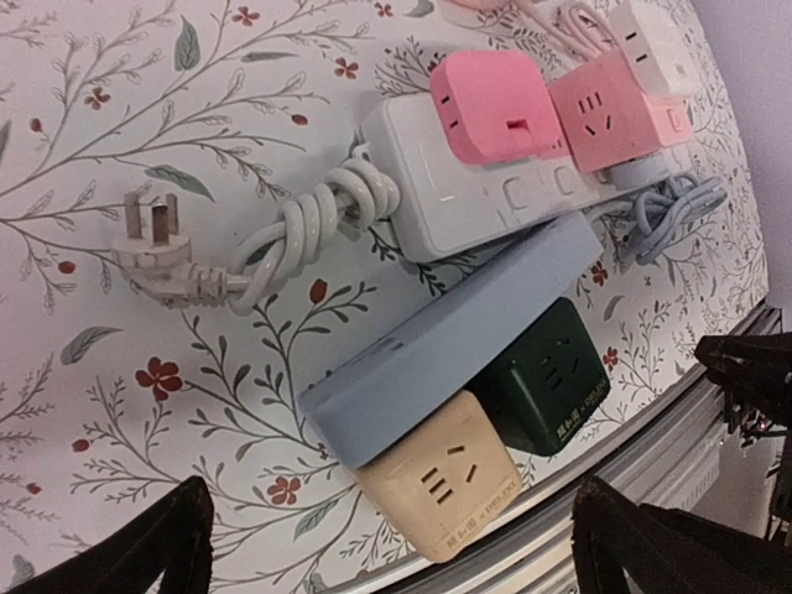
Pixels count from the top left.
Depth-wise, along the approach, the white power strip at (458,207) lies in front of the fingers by 5.0 inches.
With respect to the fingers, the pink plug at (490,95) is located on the right.
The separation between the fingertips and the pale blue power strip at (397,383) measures 2.5 inches.
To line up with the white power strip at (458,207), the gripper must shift right.
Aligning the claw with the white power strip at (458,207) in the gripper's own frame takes 1.2 inches right and 1.7 inches up.
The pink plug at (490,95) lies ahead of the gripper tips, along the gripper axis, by 5.6 inches.
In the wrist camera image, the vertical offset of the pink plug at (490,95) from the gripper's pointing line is 3.7 inches up.
